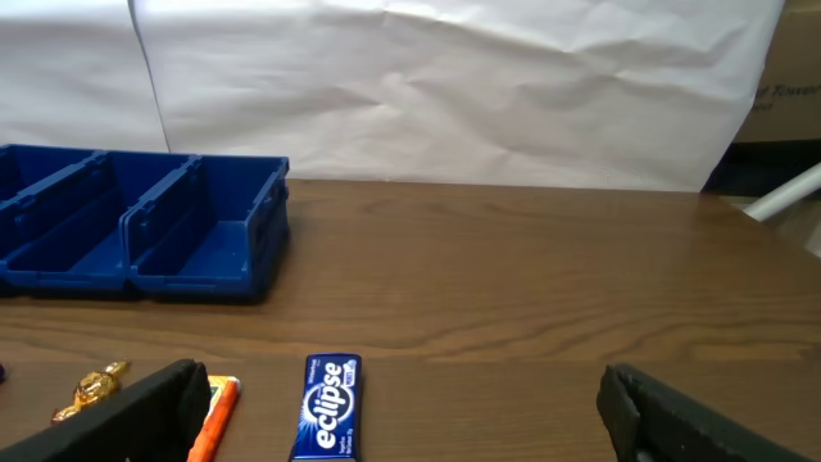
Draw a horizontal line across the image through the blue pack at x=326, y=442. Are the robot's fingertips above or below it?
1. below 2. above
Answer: 2. above
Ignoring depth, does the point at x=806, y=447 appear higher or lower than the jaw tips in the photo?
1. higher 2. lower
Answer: 2. lower
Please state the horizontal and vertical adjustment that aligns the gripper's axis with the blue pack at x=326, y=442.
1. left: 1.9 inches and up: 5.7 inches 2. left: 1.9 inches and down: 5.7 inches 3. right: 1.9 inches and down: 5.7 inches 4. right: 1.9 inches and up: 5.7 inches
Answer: 2. left: 1.9 inches and down: 5.7 inches
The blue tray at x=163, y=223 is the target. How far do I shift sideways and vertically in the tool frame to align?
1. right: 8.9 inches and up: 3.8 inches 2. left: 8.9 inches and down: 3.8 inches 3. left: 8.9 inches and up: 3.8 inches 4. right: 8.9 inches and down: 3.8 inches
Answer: 2. left: 8.9 inches and down: 3.8 inches
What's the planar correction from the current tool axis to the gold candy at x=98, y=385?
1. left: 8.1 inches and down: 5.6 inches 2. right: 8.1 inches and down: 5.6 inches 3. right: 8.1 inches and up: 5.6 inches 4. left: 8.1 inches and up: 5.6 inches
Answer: 1. left: 8.1 inches and down: 5.6 inches
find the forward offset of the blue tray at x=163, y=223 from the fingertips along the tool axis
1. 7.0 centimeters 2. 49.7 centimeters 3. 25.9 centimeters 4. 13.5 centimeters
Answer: 3. 25.9 centimeters
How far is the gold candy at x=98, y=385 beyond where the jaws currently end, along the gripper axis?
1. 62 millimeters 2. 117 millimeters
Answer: 2. 117 millimeters
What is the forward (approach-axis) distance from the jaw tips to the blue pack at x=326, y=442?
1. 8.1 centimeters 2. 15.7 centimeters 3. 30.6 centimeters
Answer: 1. 8.1 centimeters
